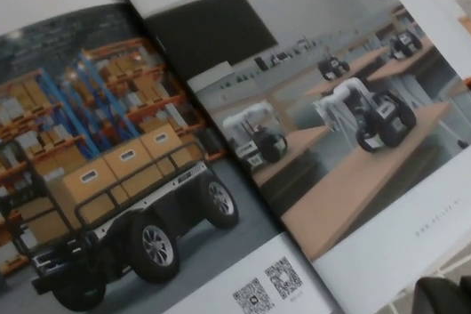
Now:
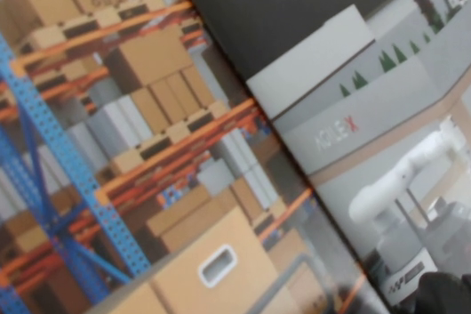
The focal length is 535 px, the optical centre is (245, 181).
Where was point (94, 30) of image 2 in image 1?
[125, 76]
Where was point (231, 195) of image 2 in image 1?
[167, 120]
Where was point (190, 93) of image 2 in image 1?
[154, 92]
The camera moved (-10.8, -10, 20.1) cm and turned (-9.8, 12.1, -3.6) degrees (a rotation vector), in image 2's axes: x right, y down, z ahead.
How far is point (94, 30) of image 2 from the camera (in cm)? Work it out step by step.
Match in image 1: (125, 76)
Lens distortion: small
Without the rotation = (125, 76) rotated by (9.8, -12.1, 3.6) degrees = (-1, -48)
Parallax in x = -1 - 94 = -95 px
Pixels from centre = -1 - 245 = -246 px
Depth = (focal length · move right - pixels from centre · move ahead) / parallax = (535 · (-10.8) - (-246) · 20.1) / (-95) = (-5778 - (-4944.6)) / (-95) = -833.4 / (-95) = 8.8 cm
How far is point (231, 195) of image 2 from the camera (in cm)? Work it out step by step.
Match in image 1: (167, 120)
Lens distortion: small
Without the rotation = (167, 120) rotated by (9.8, -12.1, 3.6) degrees = (48, 9)
Parallax in y = 9 - 195 = -186 px
Pixels from centre = 9 - 181 = -172 px
Depth = (focal length · move down - pixels from centre · move ahead) / parallax = (535 · (-10) - (-172) · 20.1) / (-186) = (-5350 - (-3457.2)) / (-186) = -1892.8 / (-186) = 10.2 cm
